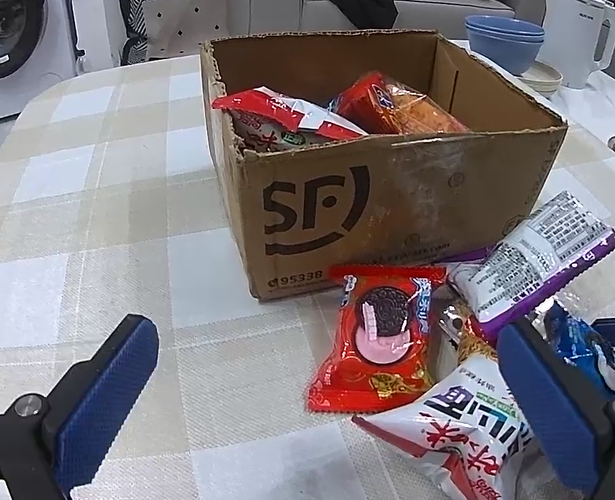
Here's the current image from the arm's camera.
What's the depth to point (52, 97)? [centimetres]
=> 59.2 centimetres.
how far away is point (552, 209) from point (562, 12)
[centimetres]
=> 113.7 centimetres.
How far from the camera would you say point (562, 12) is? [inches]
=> 36.5 inches.
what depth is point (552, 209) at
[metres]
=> 0.264 metres.
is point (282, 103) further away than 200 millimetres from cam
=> Yes.
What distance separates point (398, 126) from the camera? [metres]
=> 0.321 metres.
